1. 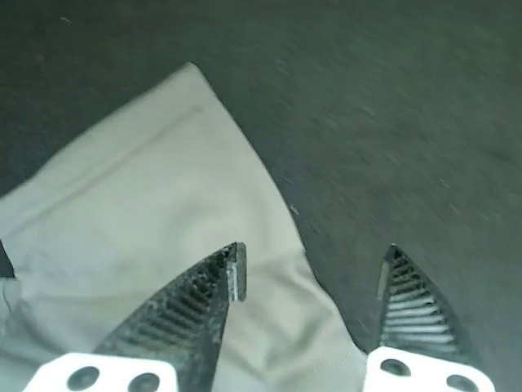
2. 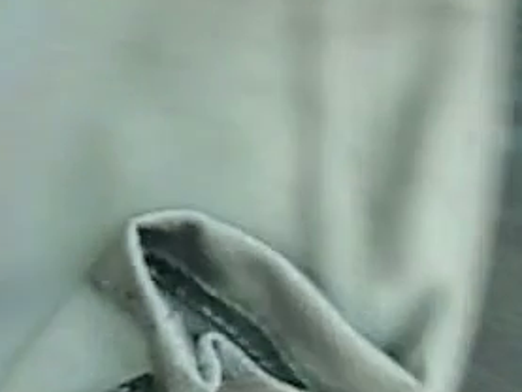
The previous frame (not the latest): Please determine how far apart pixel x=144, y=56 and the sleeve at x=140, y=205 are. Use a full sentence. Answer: The direct distance between pixel x=144, y=56 and the sleeve at x=140, y=205 works out to 7 centimeters.
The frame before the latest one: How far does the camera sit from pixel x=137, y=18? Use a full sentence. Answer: From the look of it, pixel x=137, y=18 is 18 centimeters from the camera.
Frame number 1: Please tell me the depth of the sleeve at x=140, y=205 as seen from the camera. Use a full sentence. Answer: The sleeve at x=140, y=205 lies at roughly 19 centimeters from the camera.
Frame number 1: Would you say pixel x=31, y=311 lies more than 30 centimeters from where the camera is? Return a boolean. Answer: False
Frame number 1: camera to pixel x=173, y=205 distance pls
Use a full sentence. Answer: Pixel x=173, y=205 appears at a camera distance of 19 centimeters.
